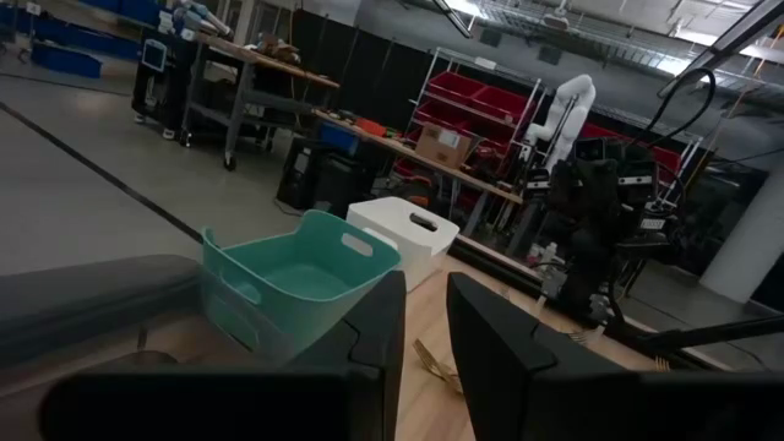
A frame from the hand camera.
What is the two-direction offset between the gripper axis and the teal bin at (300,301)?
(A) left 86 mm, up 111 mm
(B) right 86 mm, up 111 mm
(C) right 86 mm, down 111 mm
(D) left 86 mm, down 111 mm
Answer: D
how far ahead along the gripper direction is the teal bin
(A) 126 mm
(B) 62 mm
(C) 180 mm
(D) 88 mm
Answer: C
